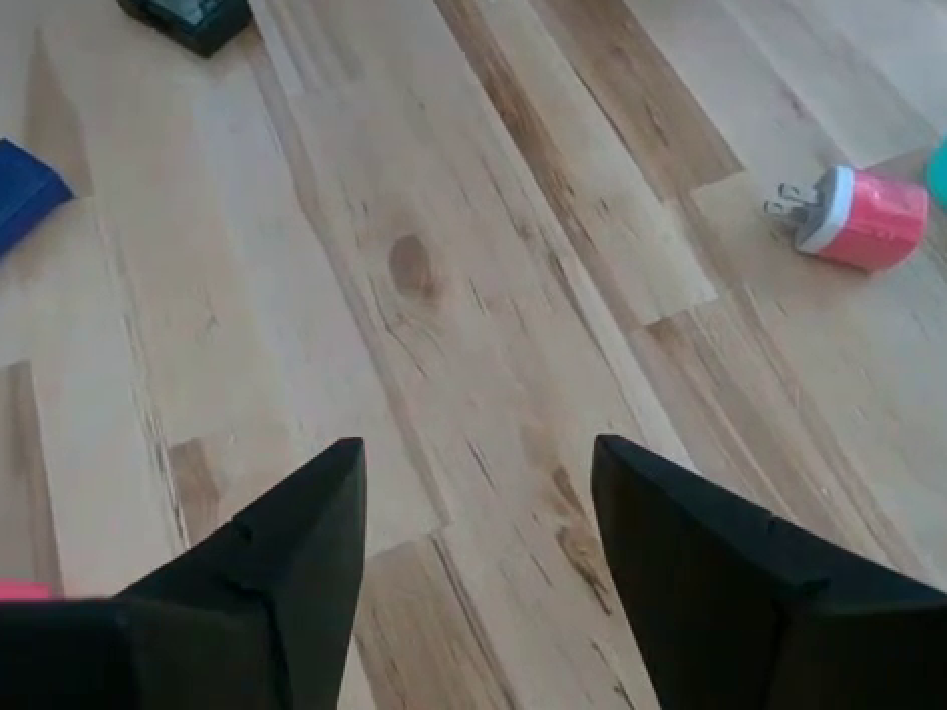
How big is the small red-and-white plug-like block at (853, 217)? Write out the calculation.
Physical size ≈ 5.4 cm
Edges: (781, 199), (921, 234)
Size in pixels = √((921 - 781)² + (234 - 199)²) = 144 px
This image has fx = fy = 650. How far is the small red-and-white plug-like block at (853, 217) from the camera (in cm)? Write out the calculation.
Distance = focal length × physical size / size in pixels = 650 × 5.4 / 144 = 24.4 cm
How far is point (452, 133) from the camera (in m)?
0.295
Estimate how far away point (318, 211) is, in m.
0.280
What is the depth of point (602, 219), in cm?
27.4
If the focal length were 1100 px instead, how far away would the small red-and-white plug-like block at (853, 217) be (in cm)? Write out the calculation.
Distance = focal length × physical size / size in pixels = 1100 × 5.4 / 144 = 41.2 cm
